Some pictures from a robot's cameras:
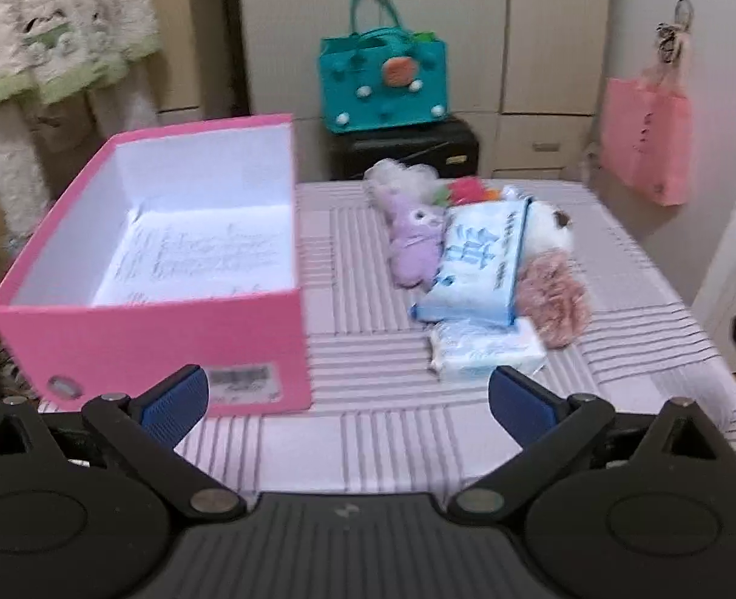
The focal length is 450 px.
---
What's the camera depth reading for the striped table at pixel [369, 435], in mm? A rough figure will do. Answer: ~289 mm
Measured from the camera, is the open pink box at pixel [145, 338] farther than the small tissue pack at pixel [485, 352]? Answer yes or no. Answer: No
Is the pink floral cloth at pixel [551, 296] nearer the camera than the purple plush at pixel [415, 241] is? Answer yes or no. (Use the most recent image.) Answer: Yes
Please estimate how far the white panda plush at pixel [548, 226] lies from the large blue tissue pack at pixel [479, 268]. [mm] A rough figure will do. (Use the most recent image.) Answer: ~88 mm
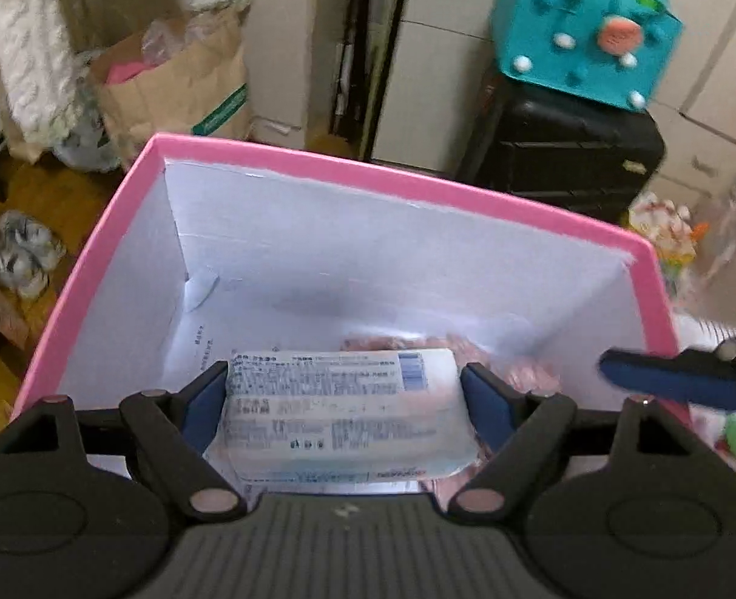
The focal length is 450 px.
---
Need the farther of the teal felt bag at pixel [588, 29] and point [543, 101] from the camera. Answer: Point [543, 101]
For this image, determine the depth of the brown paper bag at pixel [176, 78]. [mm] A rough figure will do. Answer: ~676 mm
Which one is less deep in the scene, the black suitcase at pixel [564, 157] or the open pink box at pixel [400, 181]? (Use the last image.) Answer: The open pink box
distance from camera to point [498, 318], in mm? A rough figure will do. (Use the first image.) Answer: ~324 mm
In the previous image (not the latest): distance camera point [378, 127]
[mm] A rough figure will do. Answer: ~1005 mm
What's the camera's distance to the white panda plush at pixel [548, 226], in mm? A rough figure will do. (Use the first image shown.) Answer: ~374 mm
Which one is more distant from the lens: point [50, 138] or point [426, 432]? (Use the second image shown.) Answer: Point [50, 138]
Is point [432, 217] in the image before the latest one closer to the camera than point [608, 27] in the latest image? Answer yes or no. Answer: Yes
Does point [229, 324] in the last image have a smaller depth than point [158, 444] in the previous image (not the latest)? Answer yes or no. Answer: No
